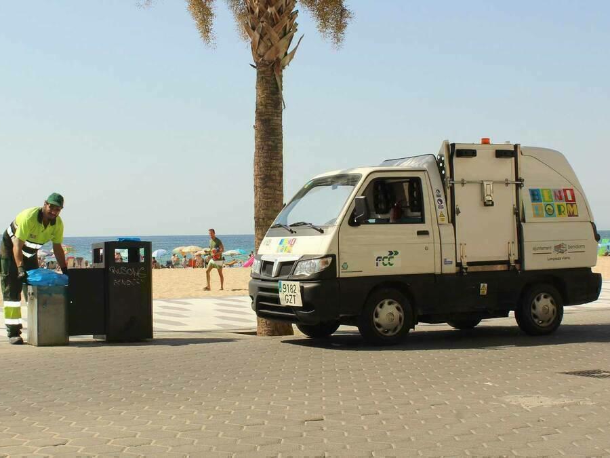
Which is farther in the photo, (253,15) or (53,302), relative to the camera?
(253,15)

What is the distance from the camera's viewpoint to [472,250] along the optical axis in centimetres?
1197

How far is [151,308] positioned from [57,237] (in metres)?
1.62

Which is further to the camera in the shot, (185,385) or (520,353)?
(520,353)

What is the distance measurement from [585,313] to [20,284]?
10.6 meters

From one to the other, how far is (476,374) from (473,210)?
3548mm

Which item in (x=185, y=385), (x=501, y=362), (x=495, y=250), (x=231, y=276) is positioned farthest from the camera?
(x=231, y=276)

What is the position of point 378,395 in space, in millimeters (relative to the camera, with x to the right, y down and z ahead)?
(647, 1463, 7686)

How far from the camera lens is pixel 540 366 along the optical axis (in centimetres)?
955

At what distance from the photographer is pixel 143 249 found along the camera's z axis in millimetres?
12020

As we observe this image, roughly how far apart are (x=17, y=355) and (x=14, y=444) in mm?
5079

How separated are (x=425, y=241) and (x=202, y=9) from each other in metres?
5.93

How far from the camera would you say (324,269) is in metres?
11.0

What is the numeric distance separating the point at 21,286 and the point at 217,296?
31.8 ft

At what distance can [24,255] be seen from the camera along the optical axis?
11721mm

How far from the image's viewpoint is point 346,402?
24.1ft

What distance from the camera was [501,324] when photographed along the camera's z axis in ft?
48.8

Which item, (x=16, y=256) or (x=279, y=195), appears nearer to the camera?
(x=16, y=256)

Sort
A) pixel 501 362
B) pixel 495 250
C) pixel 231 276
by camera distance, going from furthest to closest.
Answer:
pixel 231 276 → pixel 495 250 → pixel 501 362

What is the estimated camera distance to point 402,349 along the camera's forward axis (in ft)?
36.7

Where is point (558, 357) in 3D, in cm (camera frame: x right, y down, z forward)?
(296, 150, 1028)

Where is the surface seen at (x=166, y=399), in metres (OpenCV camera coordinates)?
(-1.19, 1.46, 7.41)

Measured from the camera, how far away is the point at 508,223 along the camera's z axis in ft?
40.1
